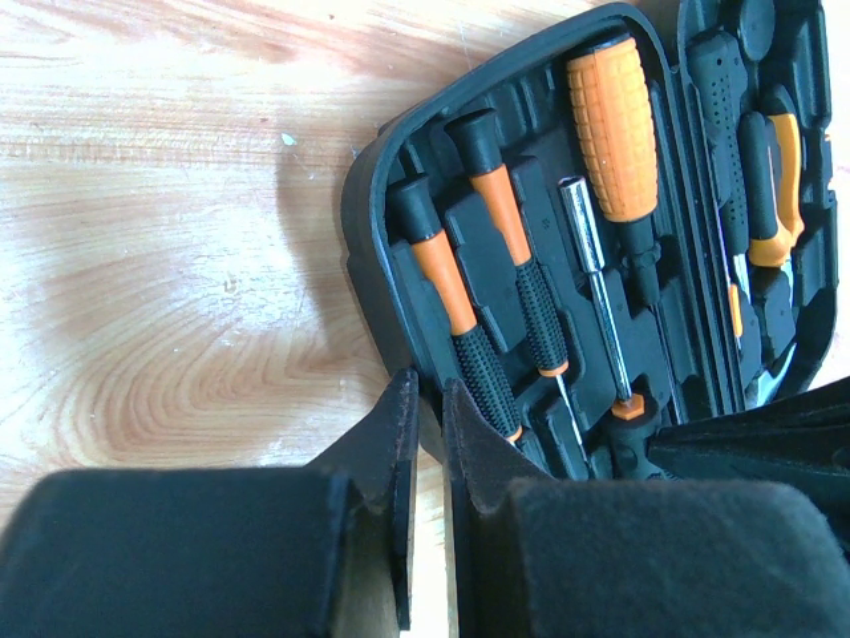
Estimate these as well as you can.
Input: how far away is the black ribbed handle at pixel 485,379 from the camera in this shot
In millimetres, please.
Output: 158 mm
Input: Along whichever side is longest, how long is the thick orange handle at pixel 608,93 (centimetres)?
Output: 6.0 cm
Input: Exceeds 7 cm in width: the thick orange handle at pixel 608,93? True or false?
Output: false
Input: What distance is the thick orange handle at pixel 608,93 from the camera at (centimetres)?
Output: 16.8 cm
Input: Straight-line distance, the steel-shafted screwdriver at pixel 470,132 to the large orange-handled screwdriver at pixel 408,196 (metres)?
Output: 0.028 m
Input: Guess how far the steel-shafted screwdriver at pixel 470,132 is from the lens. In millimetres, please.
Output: 144 mm
